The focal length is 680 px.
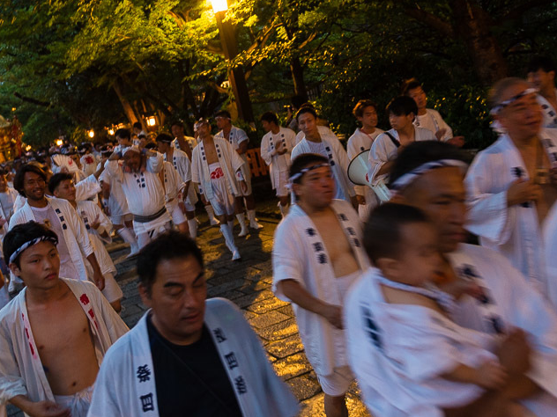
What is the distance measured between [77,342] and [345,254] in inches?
62.5

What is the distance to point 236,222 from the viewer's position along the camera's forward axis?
13851 mm

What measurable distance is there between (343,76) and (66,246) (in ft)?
29.0

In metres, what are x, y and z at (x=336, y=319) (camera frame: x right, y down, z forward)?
(0.29, 0.57, 3.62)

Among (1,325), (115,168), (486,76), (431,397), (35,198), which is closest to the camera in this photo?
(431,397)

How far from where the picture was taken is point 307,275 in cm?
388

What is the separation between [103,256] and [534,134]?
4384 millimetres

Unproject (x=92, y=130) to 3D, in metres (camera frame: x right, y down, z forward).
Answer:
(-8.75, -3.67, 31.53)

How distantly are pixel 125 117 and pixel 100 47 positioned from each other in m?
12.3

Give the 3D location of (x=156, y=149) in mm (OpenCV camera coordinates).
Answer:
(-2262, -1101, 12474)

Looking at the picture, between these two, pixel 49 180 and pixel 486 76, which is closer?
pixel 49 180

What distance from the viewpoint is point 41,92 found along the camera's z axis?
2986 centimetres

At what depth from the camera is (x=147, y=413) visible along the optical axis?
106 inches

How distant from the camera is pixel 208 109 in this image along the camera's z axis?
2809cm

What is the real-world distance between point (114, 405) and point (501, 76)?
26.8 ft

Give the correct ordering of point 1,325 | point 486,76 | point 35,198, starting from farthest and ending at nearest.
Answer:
point 486,76, point 35,198, point 1,325

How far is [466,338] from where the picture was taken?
6.71 feet

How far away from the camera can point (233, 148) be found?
11890mm

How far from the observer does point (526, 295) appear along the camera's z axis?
2.28 meters

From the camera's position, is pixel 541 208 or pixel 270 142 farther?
pixel 270 142

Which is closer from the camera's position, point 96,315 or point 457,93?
point 96,315

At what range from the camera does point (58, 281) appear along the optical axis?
3849 millimetres

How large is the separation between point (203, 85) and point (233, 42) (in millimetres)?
16364
